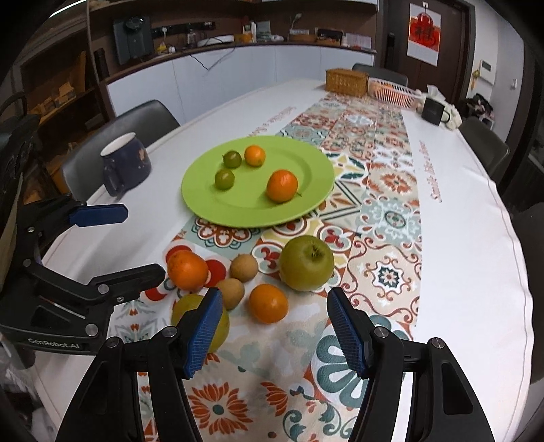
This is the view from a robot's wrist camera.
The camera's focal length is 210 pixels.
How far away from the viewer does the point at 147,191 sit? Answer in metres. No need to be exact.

0.31 metres

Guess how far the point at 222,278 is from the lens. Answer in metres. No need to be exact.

0.20 metres

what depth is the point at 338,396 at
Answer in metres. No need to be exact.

0.13 metres

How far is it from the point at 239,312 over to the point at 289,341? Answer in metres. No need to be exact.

0.05 metres

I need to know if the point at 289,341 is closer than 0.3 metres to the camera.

yes

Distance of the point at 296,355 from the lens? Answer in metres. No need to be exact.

0.16 metres

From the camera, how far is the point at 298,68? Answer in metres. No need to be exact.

1.46 metres

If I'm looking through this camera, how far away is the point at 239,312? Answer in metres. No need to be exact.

0.18 metres

